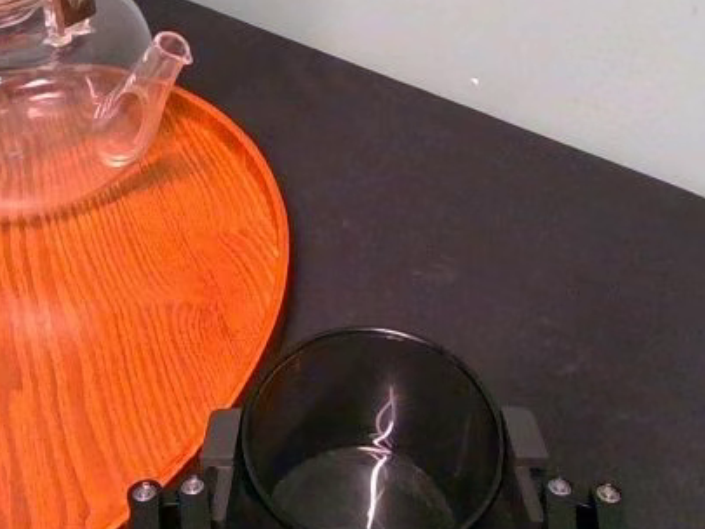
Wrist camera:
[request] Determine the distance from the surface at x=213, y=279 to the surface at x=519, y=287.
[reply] 129mm.
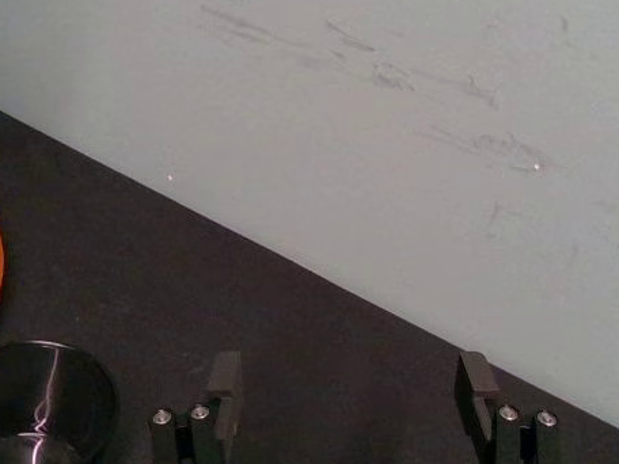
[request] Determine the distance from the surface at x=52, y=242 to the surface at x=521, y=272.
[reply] 338mm.
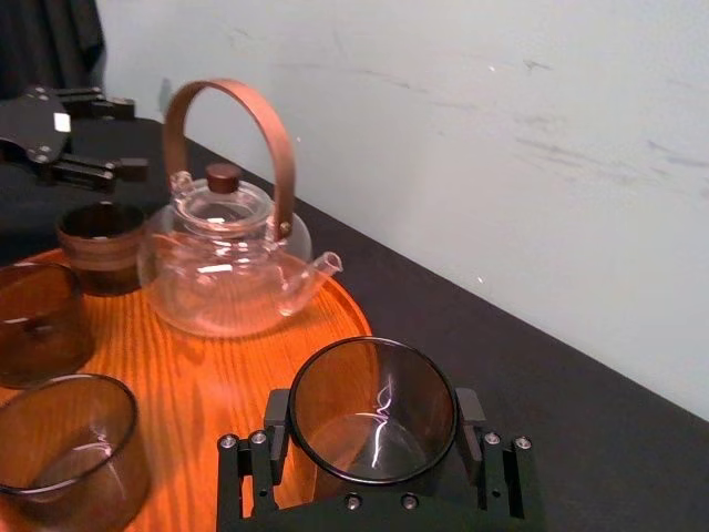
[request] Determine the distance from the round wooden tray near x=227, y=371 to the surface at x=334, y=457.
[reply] 158mm.
